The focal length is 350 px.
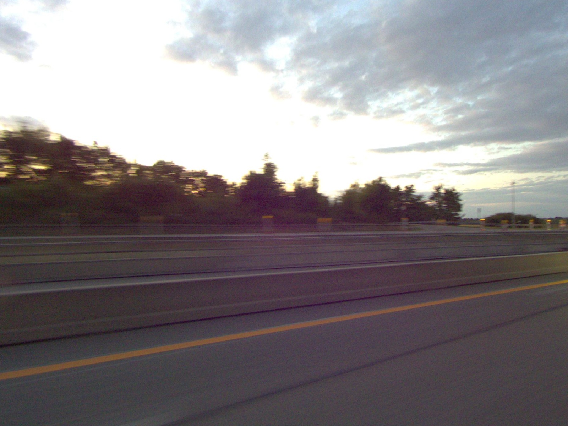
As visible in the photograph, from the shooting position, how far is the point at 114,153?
156 ft

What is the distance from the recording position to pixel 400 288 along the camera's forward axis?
662cm

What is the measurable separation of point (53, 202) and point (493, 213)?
67.4m

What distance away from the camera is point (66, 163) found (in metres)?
42.0

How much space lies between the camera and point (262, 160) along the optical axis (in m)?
44.3

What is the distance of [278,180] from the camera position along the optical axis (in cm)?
3953

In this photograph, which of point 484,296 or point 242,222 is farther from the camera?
point 242,222

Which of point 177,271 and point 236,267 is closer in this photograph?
point 177,271

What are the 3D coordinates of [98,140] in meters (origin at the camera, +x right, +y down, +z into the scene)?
(-25.03, -9.38, 47.83)

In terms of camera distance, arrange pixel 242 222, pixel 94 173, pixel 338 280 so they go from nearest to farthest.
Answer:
1. pixel 338 280
2. pixel 242 222
3. pixel 94 173

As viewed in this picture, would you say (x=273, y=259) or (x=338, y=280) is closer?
(x=338, y=280)

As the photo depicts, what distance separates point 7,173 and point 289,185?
31076 mm

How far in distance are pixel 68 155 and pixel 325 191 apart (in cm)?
3340

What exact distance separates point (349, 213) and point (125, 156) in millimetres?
30957

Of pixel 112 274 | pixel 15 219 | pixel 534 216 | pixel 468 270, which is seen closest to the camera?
pixel 468 270

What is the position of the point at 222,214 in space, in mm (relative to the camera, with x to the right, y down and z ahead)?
(-5970, 103, 34165)

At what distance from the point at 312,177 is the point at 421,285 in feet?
133

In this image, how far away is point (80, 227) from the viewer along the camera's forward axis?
25271 millimetres

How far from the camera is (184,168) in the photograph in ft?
191

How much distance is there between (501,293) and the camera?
6696 millimetres

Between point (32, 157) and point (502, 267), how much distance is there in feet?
155

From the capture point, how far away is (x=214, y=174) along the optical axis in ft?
196

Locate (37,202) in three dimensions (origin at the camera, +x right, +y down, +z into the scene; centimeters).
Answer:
(-1891, -79, 2729)
